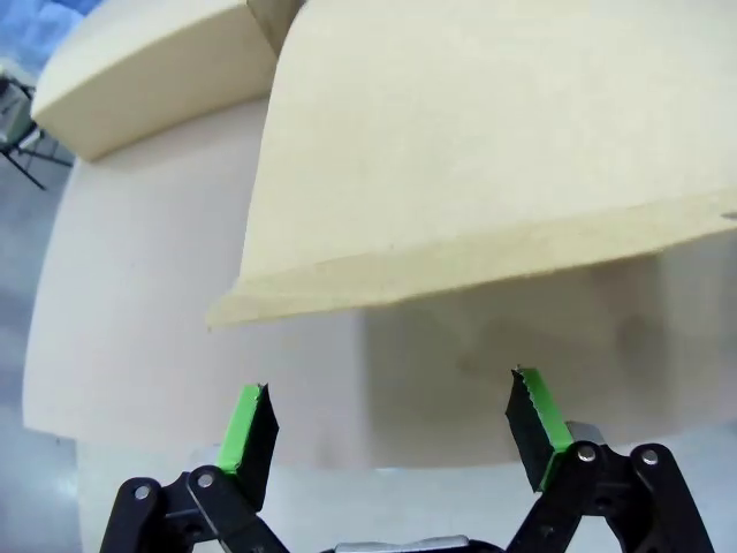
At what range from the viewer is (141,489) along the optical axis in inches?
3.32

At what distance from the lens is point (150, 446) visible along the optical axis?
0.737 feet

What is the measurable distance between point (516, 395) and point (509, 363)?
0.216 feet

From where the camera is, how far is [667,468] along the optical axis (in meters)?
0.078

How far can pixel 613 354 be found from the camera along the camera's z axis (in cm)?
17.9

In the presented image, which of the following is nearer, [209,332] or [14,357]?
[209,332]

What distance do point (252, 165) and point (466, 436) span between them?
21.8 cm

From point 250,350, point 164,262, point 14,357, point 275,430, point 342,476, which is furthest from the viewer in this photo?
point 14,357

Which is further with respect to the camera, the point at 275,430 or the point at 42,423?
the point at 42,423

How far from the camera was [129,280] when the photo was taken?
0.273 metres

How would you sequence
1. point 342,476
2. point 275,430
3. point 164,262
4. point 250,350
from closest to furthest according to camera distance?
point 275,430 < point 342,476 < point 250,350 < point 164,262

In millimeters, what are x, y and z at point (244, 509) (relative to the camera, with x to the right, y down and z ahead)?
(-28, 51, 82)

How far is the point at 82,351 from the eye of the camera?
266mm

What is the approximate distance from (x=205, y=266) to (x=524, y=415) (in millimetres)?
213

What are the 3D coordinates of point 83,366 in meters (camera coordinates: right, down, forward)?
(-0.216, 0.064, 0.261)

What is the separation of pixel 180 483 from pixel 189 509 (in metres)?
0.011

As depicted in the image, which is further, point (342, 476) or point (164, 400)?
point (164, 400)

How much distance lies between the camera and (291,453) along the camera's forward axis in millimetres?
204

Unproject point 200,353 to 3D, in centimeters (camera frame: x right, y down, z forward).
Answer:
(-10.1, 4.3, 23.7)

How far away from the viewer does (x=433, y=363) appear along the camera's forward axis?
0.202 metres

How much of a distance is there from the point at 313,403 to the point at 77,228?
10.96 inches

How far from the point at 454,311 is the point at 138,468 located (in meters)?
0.223

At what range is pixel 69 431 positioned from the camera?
0.810 ft
